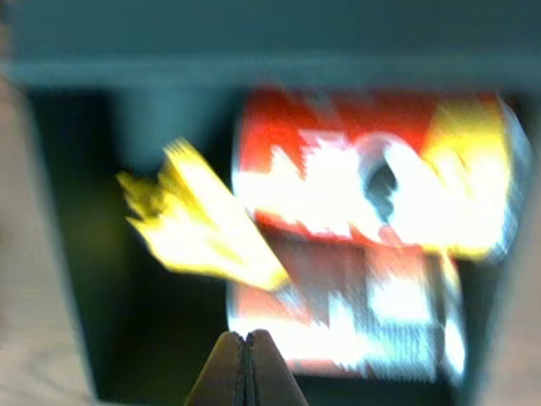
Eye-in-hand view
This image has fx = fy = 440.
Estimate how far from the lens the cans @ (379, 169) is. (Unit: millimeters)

About 172 mm from the camera.

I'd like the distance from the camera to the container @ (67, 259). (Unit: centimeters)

Close to 20.7 cm.

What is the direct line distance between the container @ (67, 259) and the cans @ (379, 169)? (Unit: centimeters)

It's about 14.9 cm.

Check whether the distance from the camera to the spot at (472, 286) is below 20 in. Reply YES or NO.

YES.

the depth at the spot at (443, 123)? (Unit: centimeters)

Roughly 16.9 cm.

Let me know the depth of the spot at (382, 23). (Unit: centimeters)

That's 14.1 cm.

